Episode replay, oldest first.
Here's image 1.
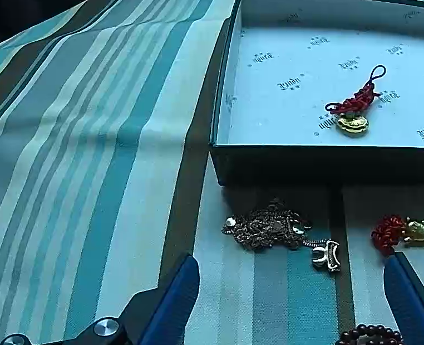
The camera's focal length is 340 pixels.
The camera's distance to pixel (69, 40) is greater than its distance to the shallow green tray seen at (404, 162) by 7.5 inches.
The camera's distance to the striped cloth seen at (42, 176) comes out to 9.1 inches.
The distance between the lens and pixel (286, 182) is 7.6 inches.
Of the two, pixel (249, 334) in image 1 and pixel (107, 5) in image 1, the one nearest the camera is pixel (249, 334) in image 1.
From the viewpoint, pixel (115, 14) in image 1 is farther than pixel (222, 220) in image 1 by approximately 9.2 inches.
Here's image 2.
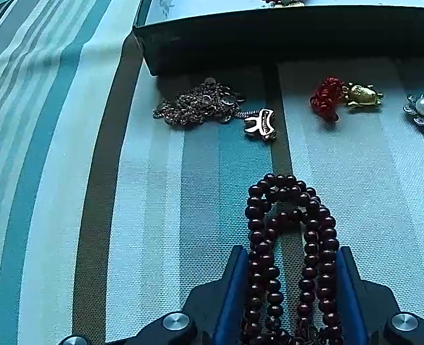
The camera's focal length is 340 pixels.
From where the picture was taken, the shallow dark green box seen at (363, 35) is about 6.4 inches away.
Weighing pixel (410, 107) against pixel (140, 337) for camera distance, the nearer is pixel (140, 337).
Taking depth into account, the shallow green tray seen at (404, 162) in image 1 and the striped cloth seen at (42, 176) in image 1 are 9.4 inches apart.
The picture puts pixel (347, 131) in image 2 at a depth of 6.0 inches.
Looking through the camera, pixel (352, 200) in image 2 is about 5.3 inches away.
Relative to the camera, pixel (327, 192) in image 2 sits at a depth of 5.5 inches.
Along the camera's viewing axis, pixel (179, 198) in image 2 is 5.9 inches out.
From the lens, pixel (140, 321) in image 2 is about 4.9 inches away.
